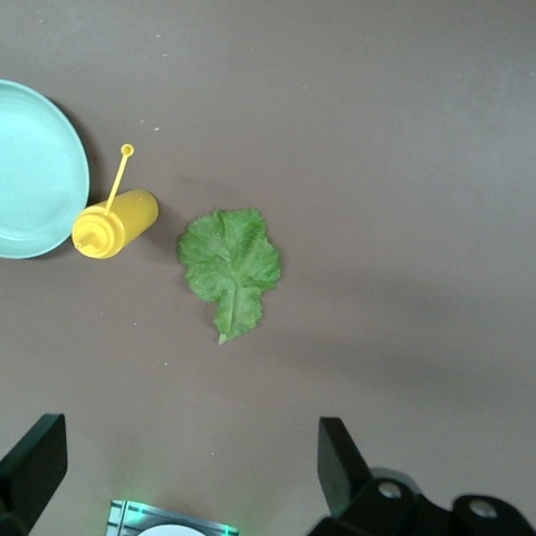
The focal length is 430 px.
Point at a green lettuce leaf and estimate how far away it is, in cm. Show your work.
Location: (226, 251)
Opposite edges: (209, 214), (257, 320)
Span in the image = √((257 - 209)² + (320 - 214)²) = 116 px
Physical span ≈ 14.3 cm
Depth = focal length × physical span / span in the image = 430 × 14.3 / 116 = 53.0 cm
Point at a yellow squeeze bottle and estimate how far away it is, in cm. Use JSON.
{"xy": [106, 226], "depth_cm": 36.7}
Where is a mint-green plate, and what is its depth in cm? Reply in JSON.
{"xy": [2, 156], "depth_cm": 50.3}
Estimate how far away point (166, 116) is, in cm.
48.2
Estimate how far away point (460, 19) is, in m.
0.435
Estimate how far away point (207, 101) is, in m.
0.474
